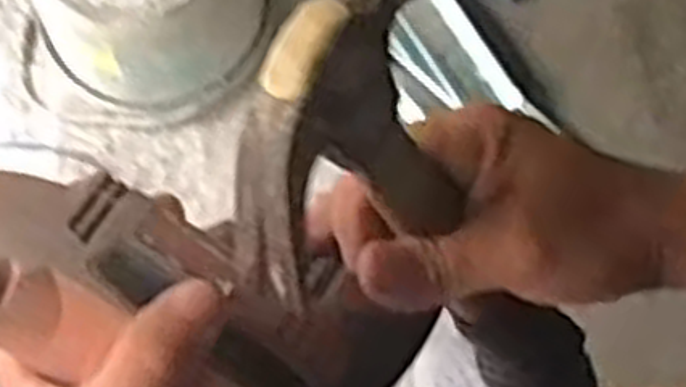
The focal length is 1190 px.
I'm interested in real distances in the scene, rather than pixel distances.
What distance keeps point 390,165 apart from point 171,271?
8.7 centimetres

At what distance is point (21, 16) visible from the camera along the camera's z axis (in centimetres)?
164.6

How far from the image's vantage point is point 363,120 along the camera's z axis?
1.344 ft

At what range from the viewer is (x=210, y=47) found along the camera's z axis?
1.532m

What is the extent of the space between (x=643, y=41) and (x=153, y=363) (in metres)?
1.345

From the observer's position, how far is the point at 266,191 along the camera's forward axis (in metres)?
0.387

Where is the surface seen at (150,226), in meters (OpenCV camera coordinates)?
(-0.068, 0.012, 0.418)

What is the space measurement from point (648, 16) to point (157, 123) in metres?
0.676

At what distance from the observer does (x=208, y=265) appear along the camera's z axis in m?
0.425

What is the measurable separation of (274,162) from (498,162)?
0.332ft

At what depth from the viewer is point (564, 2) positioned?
1.618m

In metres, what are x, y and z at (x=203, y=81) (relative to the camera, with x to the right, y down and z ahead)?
(-0.185, -0.149, 1.573)

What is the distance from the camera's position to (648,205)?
0.451m

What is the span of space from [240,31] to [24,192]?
3.766ft

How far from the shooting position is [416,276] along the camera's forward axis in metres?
0.436

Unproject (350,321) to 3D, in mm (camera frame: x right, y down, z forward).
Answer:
(3, 49, 459)

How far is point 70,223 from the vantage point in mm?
404

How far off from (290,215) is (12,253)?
9.3 cm
